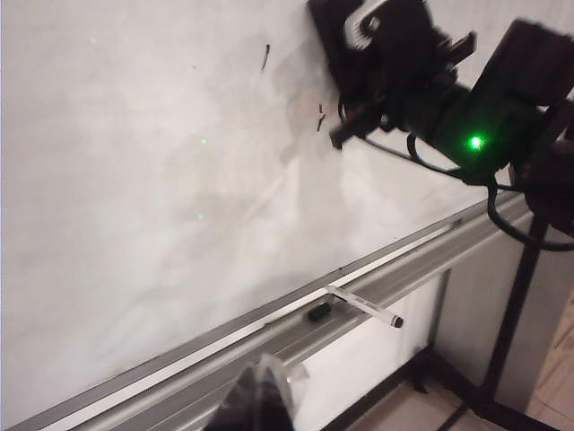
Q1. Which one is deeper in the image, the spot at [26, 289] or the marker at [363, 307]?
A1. The marker at [363, 307]

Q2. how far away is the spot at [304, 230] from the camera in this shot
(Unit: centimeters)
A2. Approx. 52.6cm

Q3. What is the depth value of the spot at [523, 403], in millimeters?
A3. Approx. 1578mm

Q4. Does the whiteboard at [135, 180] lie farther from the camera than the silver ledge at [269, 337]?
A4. No

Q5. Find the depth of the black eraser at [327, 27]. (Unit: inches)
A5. Approx. 15.6in

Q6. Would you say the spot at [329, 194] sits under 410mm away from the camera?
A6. No

